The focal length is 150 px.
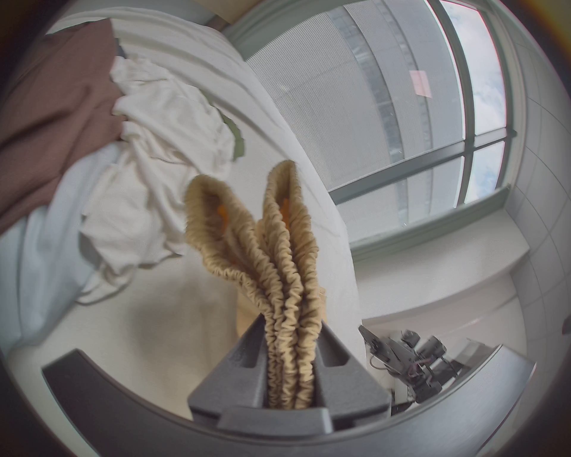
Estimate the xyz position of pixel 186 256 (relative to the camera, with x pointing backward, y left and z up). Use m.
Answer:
(-0.160, 0.115, -0.032)

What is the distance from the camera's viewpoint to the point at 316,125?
101.0 cm

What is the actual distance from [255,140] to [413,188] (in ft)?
5.11

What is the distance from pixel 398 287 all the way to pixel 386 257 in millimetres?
426

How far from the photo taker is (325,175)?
52.23 inches

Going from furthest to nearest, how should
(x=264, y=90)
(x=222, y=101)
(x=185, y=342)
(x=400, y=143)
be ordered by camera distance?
(x=400, y=143) → (x=264, y=90) → (x=222, y=101) → (x=185, y=342)

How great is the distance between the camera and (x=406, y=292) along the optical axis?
4.827 feet

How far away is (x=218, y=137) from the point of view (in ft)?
0.66

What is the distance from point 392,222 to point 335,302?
4.782 feet

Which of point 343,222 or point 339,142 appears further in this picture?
point 343,222

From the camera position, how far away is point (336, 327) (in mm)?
463

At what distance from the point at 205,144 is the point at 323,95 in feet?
3.71

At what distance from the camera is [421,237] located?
1.52 metres

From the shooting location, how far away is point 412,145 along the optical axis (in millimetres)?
1005

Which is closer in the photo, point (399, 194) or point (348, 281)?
point (348, 281)

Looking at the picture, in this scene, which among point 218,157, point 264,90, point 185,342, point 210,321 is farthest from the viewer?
point 264,90

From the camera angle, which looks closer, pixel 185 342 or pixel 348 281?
pixel 185 342

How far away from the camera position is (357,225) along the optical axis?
5.312 ft

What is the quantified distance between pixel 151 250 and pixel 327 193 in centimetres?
122.2

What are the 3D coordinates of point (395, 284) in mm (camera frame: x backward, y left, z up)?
(-1591, -1365, -688)

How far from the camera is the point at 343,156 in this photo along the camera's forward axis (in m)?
1.19

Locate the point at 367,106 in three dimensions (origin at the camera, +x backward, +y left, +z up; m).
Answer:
(-0.858, -0.601, 0.899)

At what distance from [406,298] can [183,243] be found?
218.0 cm
